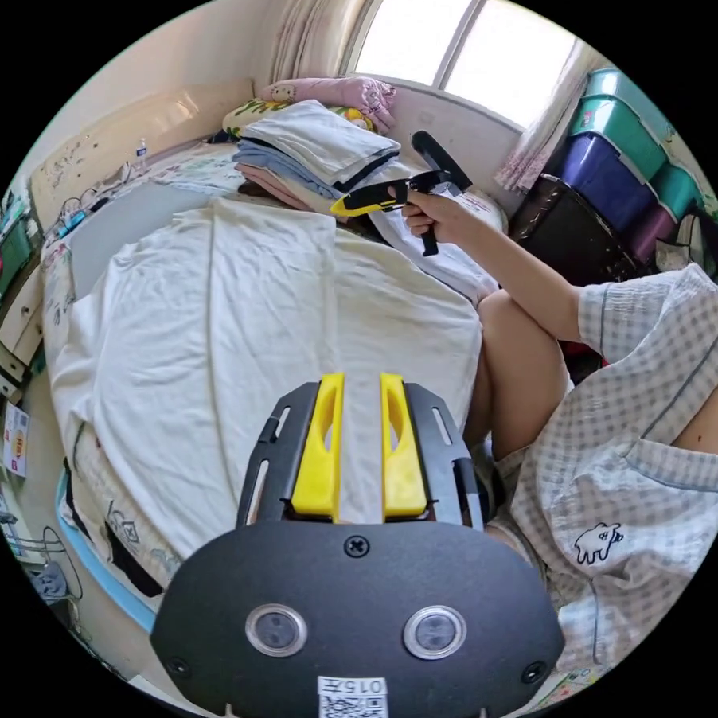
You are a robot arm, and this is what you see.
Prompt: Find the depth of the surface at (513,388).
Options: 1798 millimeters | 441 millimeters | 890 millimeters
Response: 441 millimeters

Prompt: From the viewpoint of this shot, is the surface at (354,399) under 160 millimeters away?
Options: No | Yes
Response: No

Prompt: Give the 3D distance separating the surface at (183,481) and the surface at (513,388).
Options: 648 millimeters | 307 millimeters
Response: 648 millimeters

